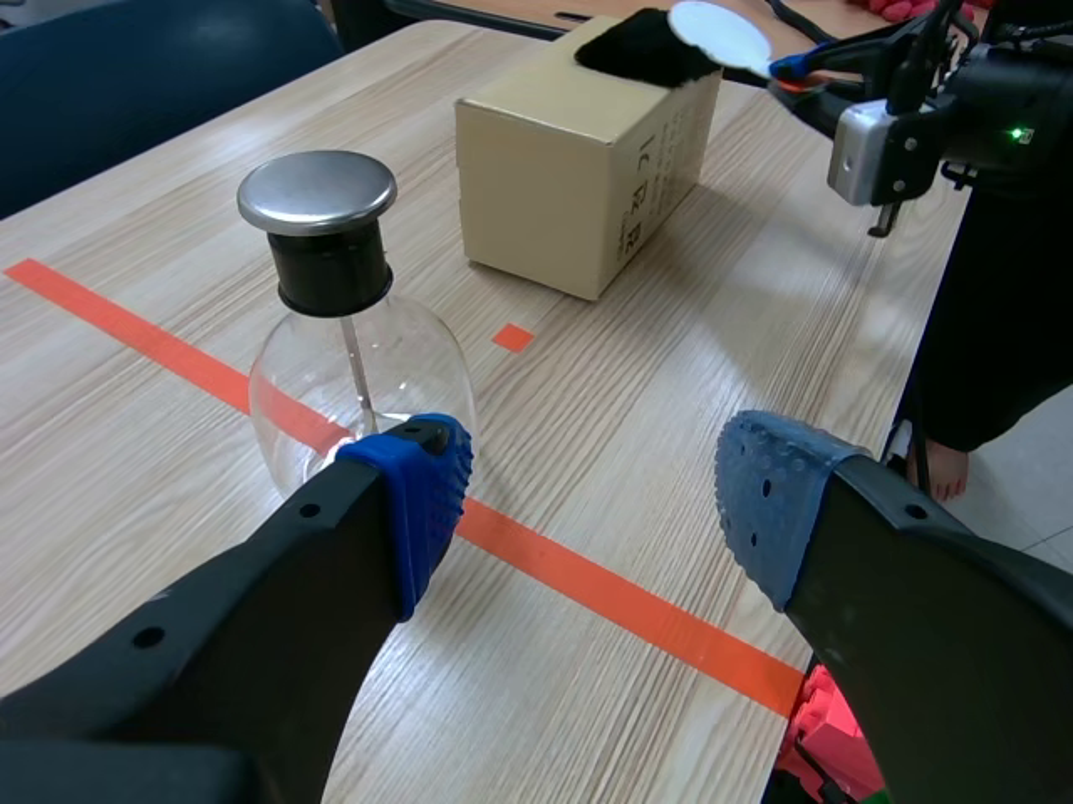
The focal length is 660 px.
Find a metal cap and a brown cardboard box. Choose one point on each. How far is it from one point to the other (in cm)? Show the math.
Metal cap: pixel (311, 193), depth: about 20.5 cm
Brown cardboard box: pixel (579, 158), depth: about 34.4 cm
Offset across the image: about 11.3 cm
Depth offset = 34.4 - 20.5 = 13.9 cm
Distance = sqrt(offset across the image^2 + depth offset^2) = sqrt(11.3^2 + 13.9^2) = 17.9 cm
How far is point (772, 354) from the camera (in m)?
0.380
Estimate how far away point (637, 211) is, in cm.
40.7
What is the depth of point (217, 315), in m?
0.402
